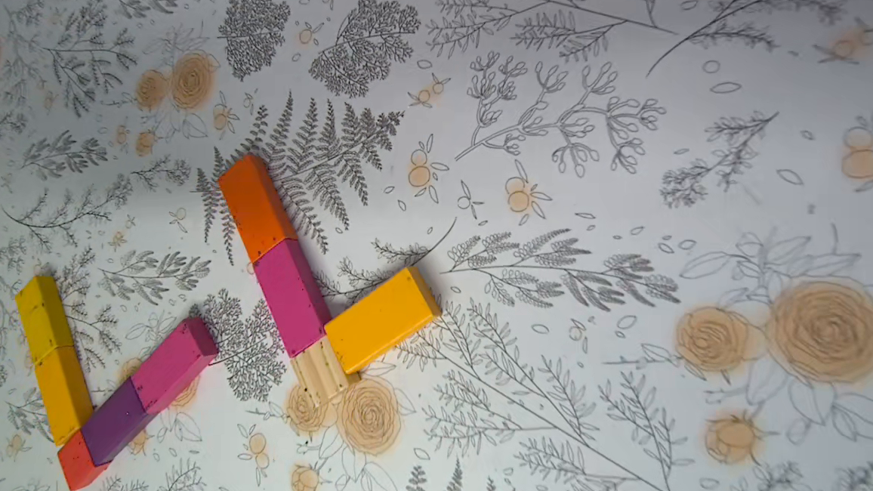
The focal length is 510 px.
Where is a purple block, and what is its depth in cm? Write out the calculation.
Position in the image: (284, 272)
Edges: (272, 247), (313, 343)
Size in the image = √((313 − 272)² + (343 − 247)²) = 104 px
Actual size ≈ 6.0 cm
Depth = focal length × actual size / size in the image = 510 × 6.0 / 104 = 29.4 cm
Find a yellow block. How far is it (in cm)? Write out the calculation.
Position in the image: (394, 310)
Edges: (335, 351), (427, 288)
Size in the image = √((427 − 335)² + (351 − 288)²) = 112 px
Actual size ≈ 6.3 cm
Depth = focal length × actual size / size in the image = 510 × 6.3 / 112 = 28.7 cm
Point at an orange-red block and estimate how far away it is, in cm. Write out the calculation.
Position in the image: (263, 225)
Edges: (235, 163), (273, 246)
Size in the image = √((273 − 235)² + (246 − 163)²) = 91 px
Actual size ≈ 5.8 cm
Depth = focal length × actual size / size in the image = 510 × 5.8 / 91 = 32.5 cm
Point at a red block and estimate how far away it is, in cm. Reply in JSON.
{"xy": [77, 464], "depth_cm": 36.0}
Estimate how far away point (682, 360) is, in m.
0.230
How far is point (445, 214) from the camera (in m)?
0.282
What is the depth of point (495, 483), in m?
0.258
